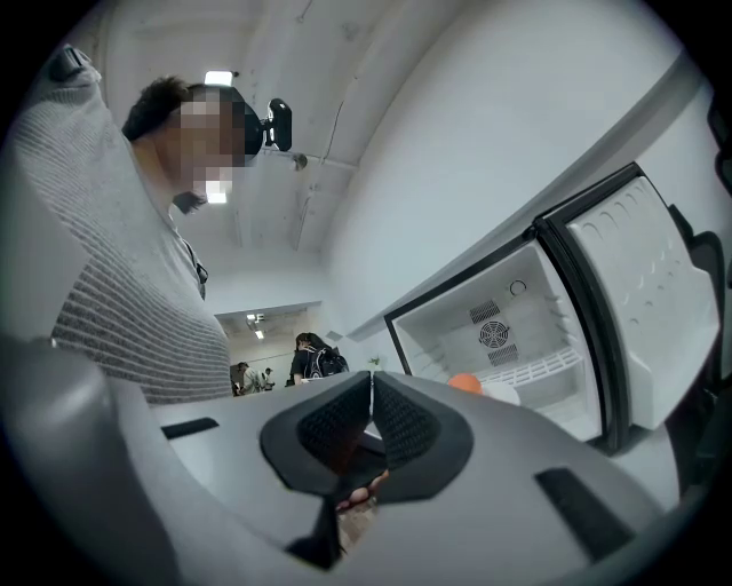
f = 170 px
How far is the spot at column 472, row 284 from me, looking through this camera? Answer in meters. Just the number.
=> 0.343
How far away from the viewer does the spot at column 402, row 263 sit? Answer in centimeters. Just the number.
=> 143.4
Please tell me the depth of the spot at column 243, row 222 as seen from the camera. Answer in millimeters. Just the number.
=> 2095
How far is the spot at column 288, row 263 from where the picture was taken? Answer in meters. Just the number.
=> 2.679
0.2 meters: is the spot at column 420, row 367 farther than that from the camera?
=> yes
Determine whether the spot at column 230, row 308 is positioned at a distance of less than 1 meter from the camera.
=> no
